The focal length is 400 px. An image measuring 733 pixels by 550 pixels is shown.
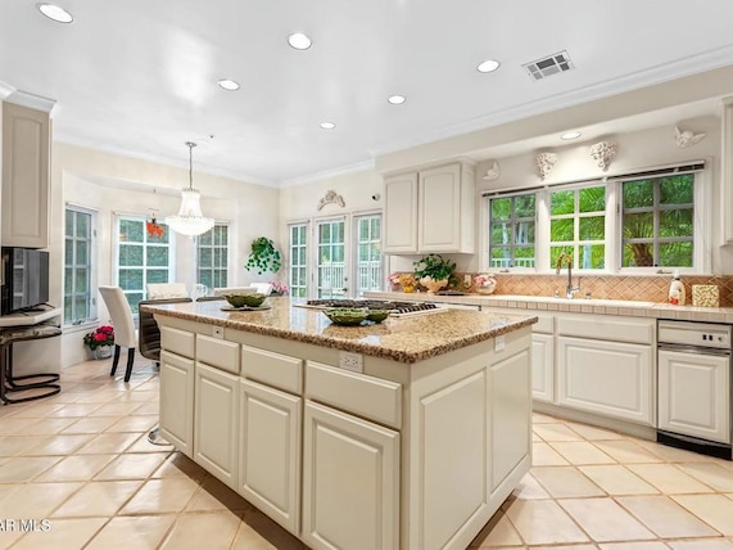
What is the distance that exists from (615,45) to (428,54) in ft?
3.93

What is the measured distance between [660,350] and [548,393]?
0.87 meters

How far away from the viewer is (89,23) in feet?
7.88

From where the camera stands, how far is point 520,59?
2737mm

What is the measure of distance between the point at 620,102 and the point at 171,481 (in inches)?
160

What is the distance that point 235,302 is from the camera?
2.52 metres

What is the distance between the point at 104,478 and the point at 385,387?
1.99 m

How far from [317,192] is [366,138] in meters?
1.80

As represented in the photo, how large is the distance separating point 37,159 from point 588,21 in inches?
177

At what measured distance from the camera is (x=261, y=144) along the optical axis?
185 inches

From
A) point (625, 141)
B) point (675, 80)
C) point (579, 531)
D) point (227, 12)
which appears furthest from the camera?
point (625, 141)

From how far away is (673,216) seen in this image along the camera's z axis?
3.24 metres

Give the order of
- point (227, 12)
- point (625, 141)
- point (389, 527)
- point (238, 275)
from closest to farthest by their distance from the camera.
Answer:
1. point (389, 527)
2. point (227, 12)
3. point (625, 141)
4. point (238, 275)

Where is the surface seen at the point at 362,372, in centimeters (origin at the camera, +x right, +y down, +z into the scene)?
(-1, 35, 142)

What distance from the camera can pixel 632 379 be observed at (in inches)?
110

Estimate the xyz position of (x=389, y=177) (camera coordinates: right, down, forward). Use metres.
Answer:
(0.28, -1.16, 4.74)

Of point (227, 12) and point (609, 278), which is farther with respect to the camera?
point (609, 278)

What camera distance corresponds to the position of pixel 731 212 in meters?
2.68

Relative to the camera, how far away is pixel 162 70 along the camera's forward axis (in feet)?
9.62

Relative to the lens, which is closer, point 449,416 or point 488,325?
point 449,416

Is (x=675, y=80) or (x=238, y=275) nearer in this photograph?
(x=675, y=80)

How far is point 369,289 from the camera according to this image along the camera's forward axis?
559 centimetres

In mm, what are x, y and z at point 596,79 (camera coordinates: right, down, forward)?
(1746, -1486, 2993)
